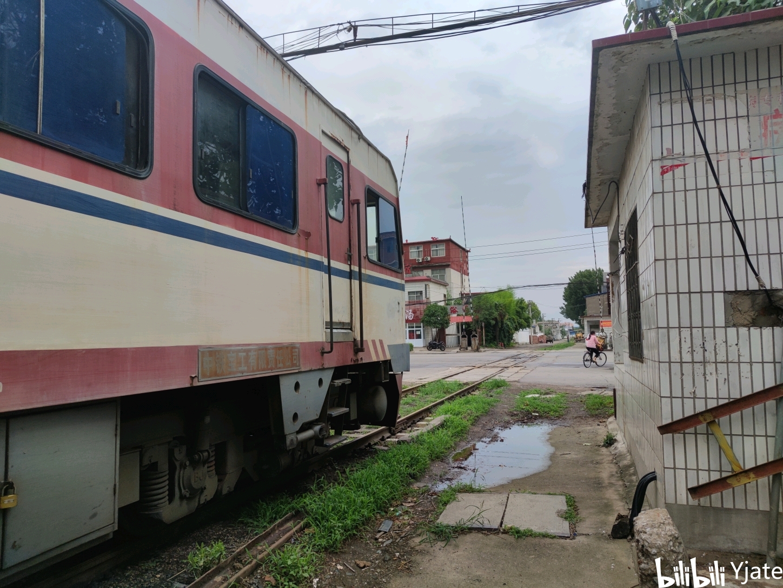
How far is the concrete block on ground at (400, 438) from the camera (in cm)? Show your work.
Edges: (386, 440), (411, 437)
Physical size ≈ 34.4 cm
Apparent size = √((411 − 386)² + (440 − 437)²) = 25 px
Focal length ≈ 530 px
Distance from the camera = focal length × physical size / apparent size = 530 × 34.4 / 25 = 729.3 cm
